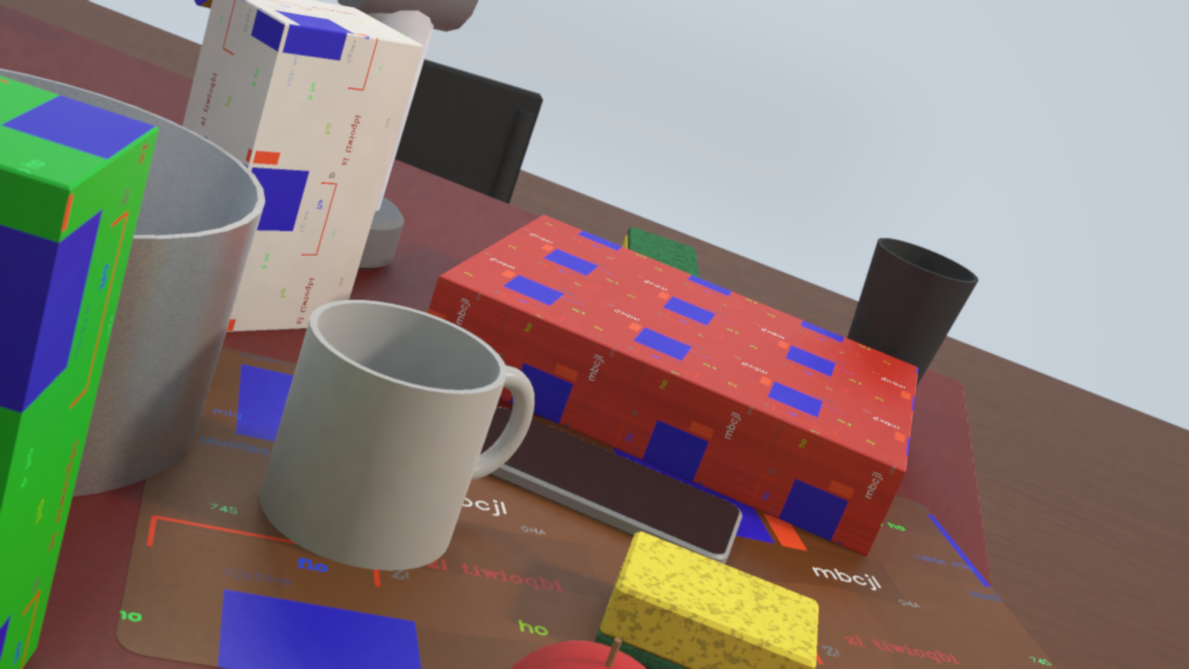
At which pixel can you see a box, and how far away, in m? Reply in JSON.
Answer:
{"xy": [302, 140], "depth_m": 0.726}

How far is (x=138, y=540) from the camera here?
1.787 feet

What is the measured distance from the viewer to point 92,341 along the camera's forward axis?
0.408 m

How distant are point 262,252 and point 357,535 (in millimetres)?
225

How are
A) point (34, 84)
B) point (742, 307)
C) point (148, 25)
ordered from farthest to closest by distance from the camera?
point (148, 25) > point (742, 307) > point (34, 84)

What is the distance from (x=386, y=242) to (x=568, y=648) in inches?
19.28

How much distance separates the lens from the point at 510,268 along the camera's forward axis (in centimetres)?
83.3

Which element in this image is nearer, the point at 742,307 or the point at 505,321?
the point at 505,321

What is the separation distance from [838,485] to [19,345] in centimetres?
49.4

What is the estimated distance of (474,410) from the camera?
1.876ft

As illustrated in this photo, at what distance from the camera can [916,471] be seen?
910 mm

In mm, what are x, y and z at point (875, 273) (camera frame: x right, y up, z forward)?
(194, 42, 958)

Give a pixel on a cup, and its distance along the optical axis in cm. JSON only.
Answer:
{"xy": [909, 302], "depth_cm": 94.2}

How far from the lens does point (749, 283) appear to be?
491.3cm

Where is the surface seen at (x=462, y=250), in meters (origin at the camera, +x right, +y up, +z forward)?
(-0.097, 0.062, 1.020)

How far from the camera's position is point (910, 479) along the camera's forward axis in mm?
892

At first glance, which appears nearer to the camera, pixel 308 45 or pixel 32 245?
pixel 32 245

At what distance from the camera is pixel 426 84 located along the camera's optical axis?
2157mm

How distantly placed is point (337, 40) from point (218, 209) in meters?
0.118
